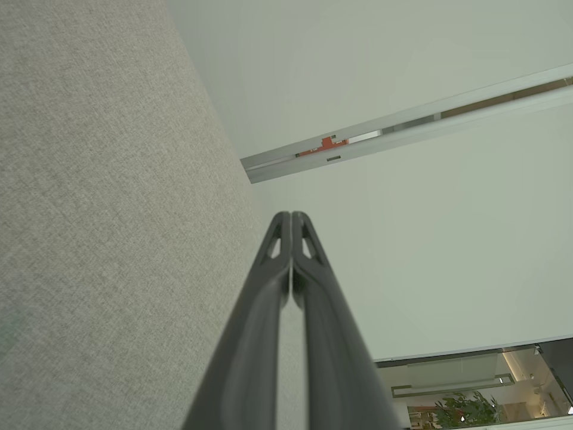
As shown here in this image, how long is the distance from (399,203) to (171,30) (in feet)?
2.207

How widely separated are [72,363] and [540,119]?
909 mm

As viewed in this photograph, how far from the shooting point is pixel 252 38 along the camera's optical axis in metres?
0.604

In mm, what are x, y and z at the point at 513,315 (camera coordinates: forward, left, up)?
(1010, -787, -348)

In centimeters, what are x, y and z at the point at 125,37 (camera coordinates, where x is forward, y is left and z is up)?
(23.8, 13.8, 15.2)

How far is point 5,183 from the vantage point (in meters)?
0.134

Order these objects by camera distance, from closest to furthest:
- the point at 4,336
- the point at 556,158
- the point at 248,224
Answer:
the point at 4,336, the point at 248,224, the point at 556,158

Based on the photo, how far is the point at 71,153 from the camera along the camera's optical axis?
0.556 ft

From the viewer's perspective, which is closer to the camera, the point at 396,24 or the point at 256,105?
the point at 396,24

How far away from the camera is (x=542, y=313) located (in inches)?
39.21

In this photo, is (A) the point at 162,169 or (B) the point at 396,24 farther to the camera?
(B) the point at 396,24

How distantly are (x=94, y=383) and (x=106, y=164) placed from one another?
0.133m

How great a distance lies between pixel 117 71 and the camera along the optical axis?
8.66 inches

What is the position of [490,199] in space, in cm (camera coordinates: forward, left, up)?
(77.2, -54.2, 4.2)

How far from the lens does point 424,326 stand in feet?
3.525

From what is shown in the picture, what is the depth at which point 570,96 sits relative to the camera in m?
0.621

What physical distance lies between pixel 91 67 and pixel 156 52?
102 mm

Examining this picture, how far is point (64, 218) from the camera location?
6.24 inches

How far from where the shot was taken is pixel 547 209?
0.776m

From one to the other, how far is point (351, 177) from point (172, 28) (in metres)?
0.546

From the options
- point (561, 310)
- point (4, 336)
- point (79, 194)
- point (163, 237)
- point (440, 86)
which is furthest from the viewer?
point (561, 310)

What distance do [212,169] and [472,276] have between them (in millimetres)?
929

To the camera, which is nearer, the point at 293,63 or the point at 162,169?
the point at 162,169
